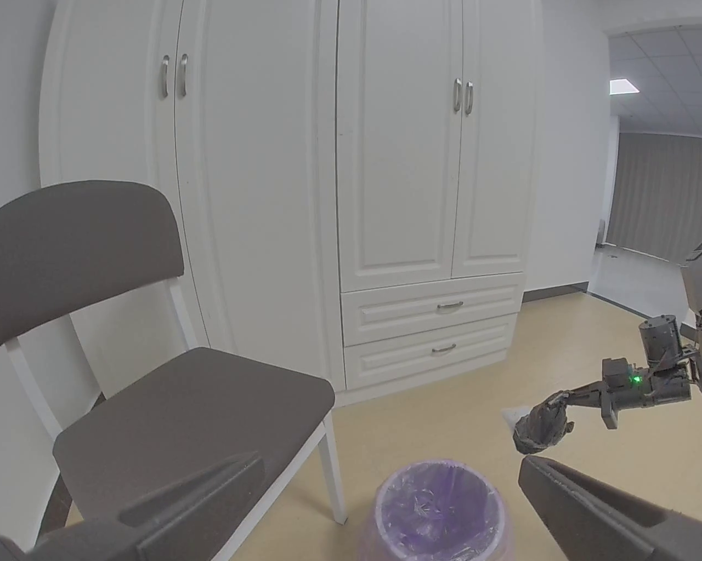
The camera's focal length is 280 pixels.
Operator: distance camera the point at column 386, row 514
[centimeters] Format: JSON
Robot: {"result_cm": 38.9}
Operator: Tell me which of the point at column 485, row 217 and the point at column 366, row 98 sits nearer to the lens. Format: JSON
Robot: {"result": "point at column 366, row 98"}
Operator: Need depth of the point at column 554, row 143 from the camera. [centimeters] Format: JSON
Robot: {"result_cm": 153.9}
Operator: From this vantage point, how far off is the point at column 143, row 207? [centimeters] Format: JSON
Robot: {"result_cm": 48.7}
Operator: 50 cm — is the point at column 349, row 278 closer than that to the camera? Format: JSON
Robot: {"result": false}
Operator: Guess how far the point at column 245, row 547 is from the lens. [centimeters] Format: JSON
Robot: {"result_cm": 48.8}
